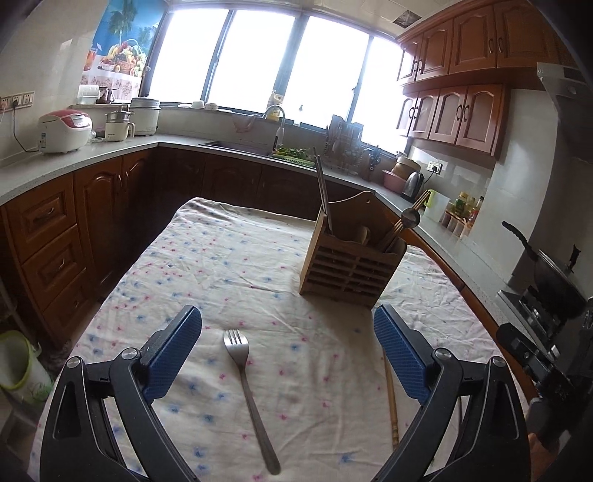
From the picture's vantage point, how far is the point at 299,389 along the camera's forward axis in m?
0.22

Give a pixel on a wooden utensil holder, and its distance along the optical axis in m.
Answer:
(352, 256), 0.341 m

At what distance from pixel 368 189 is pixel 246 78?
146.4cm

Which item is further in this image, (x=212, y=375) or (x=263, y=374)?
(x=263, y=374)

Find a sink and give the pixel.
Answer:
[241, 147]

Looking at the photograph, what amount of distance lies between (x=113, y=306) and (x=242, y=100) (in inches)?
80.10

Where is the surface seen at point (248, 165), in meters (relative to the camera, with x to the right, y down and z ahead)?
(-0.218, -0.460, 1.285)

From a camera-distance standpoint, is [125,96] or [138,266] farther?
[125,96]

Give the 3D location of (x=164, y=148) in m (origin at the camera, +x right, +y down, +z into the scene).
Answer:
(-0.762, -0.598, 1.213)

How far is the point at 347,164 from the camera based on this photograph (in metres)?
1.64

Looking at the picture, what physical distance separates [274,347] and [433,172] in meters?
1.84

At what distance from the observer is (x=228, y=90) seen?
169.3 cm

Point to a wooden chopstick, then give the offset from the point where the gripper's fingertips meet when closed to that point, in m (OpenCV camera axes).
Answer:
(390,400), offset (0.135, 0.166, 0.087)

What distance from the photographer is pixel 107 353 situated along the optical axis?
0.587ft

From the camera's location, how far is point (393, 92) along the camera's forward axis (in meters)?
1.60

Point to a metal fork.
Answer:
(248, 389)

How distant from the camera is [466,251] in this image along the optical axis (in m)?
0.76

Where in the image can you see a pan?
(549, 274)

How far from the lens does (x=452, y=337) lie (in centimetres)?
34.6

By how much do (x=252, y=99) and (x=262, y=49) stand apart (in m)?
0.53

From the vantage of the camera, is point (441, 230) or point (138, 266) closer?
point (138, 266)

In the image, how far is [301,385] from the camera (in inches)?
8.98

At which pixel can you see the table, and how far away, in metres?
(230, 260), 0.411 metres
